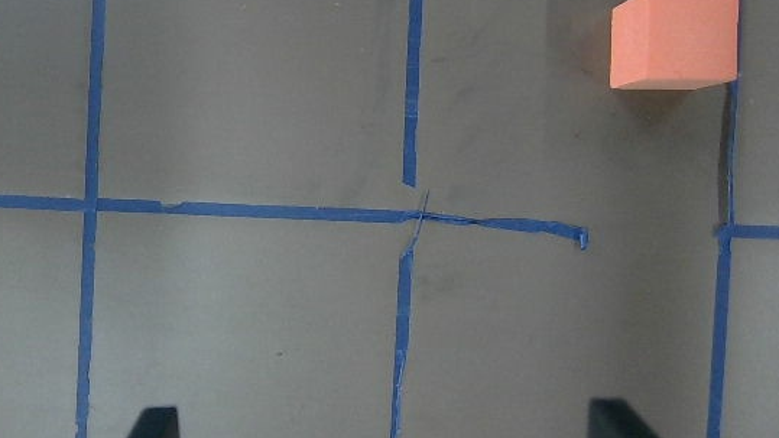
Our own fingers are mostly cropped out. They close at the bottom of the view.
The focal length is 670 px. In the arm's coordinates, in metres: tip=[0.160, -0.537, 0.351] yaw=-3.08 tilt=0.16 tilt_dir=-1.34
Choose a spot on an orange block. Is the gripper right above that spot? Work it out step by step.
Orange block: at (675, 36)
Where the gripper would land: (362, 275)
Error right in the picture ≈ 0.209 m
Error up in the picture ≈ 0.160 m
Picture right, in the arm's axes = (cos(yaw), sin(yaw)) = (cos(-3.08), sin(-3.08)) = (-0.998, -0.062)
Picture up, in the arm's axes = (-sin(yaw), cos(yaw)) = (0.062, -0.998)
Move = error right × picture right + error up × picture up = 0.209 × (-0.998, -0.062) + 0.160 × (0.062, -0.998) = (-0.199, -0.173) m
Goal = tip + move = (0.160, -0.537) + (-0.199, -0.173) = (-0.039, -0.710) m
Length of the move = √((-0.199)² + (-0.173)²) = 0.264 m
Lined up (within 0.02 m)? 0.264 ≥ 0.02, so no
